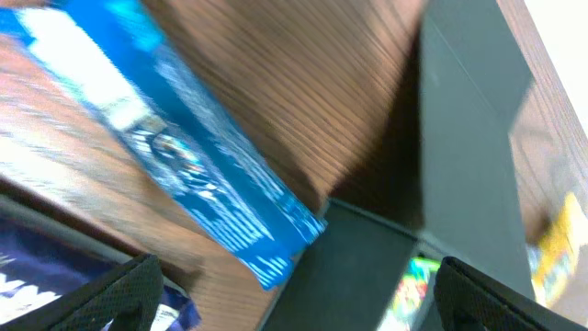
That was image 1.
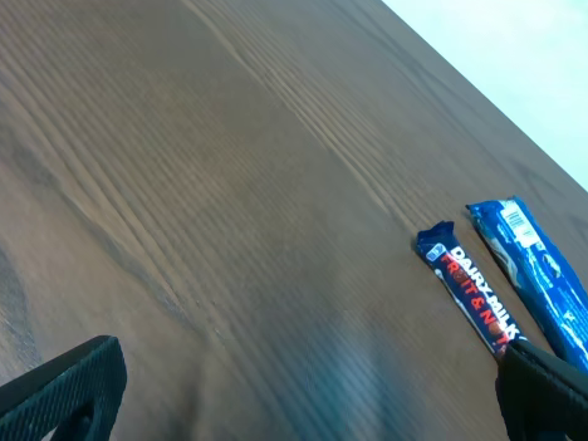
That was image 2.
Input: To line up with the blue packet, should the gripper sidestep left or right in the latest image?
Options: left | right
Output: right
